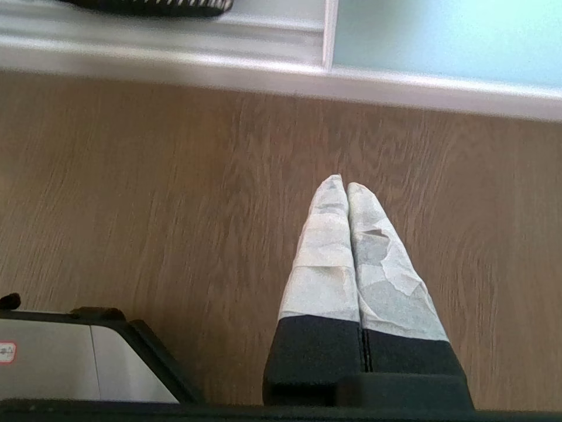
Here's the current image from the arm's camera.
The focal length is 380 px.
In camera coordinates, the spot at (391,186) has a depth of 71.3 cm.
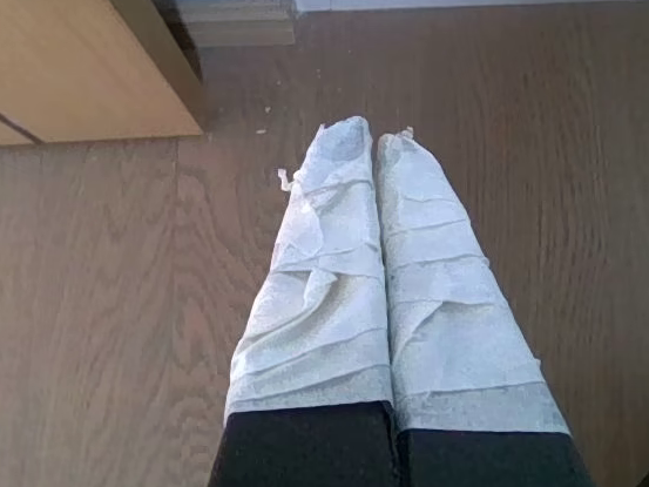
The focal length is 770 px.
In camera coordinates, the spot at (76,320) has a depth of 69.2 cm.
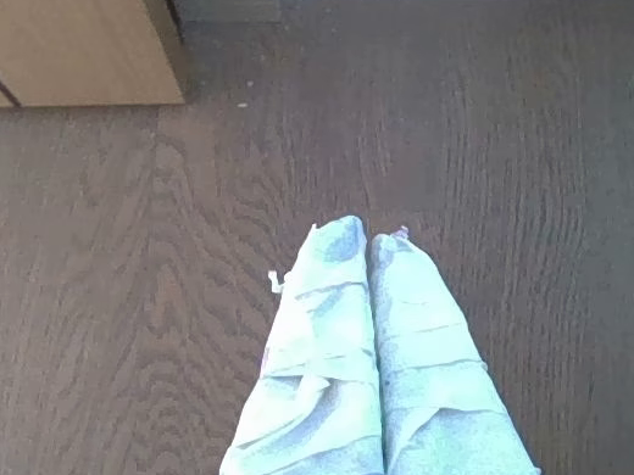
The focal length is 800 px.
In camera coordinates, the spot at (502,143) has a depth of 74.1 cm.
